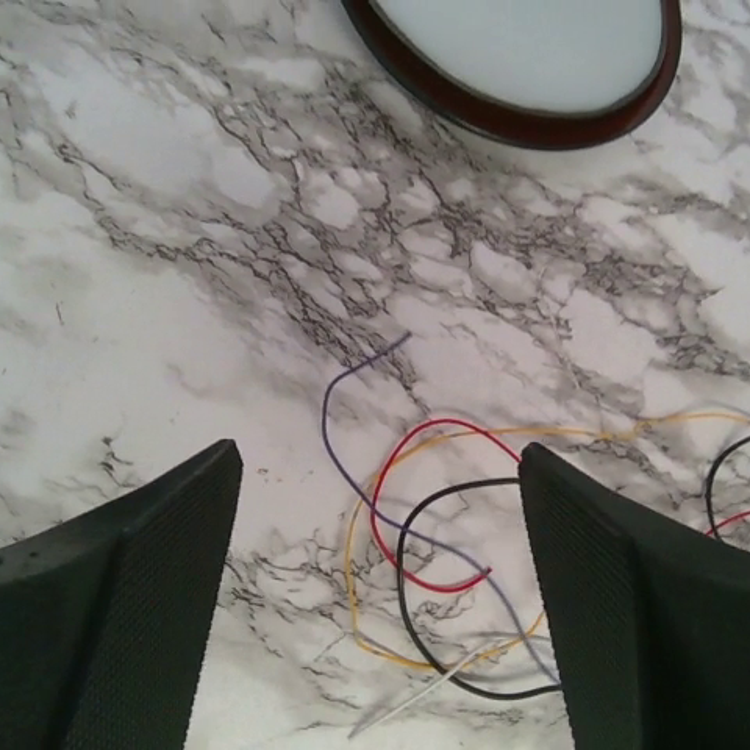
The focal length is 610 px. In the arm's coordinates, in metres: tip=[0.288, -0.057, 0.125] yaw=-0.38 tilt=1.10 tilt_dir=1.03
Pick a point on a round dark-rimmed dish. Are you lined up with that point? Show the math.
Round dark-rimmed dish: at (524, 128)
Going straight down, the gripper lands at: (288, 472)
Gap right in the picture ~ 0.105 m
Gap up in the picture ~ 0.166 m
Picture right, in the arm's axes = (cos(yaw), sin(yaw)) = (cos(-0.38), sin(-0.38)) = (0.929, -0.371)
Picture up, in the arm's axes = (-sin(yaw), cos(yaw)) = (0.371, 0.929)
Move = gap right * picture right + gap up * picture up = 0.105 * (0.929, -0.371) + 0.166 * (0.371, 0.929) = (0.159, 0.115) m
Target = tip + move = (0.288, -0.057) + (0.159, 0.115) = (0.447, 0.058) m
Distance to move = sqrt(0.159**2 + 0.115**2) = 0.196 m
Lined up (within 0.02 m)? 0.196 >= 0.02, so no
